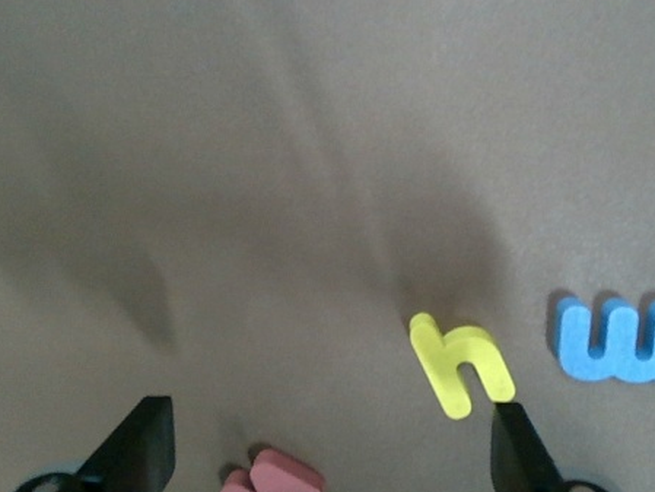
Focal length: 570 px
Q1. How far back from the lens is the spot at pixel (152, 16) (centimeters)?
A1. roughly 16.4 cm

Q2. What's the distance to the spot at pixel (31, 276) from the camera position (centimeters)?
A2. roughly 19.3 cm

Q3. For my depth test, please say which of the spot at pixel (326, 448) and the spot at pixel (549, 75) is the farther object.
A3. the spot at pixel (326, 448)

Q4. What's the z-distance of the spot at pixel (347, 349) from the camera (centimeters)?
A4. roughly 18.3 cm

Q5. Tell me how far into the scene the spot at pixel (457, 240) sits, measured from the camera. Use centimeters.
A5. roughly 16.8 cm

